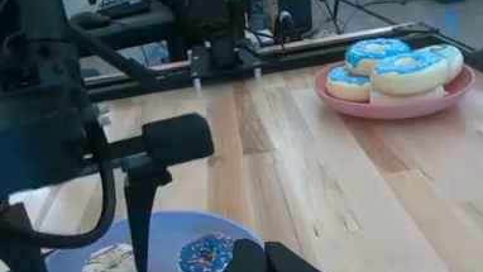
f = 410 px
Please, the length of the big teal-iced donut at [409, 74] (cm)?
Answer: 8.4 centimetres.
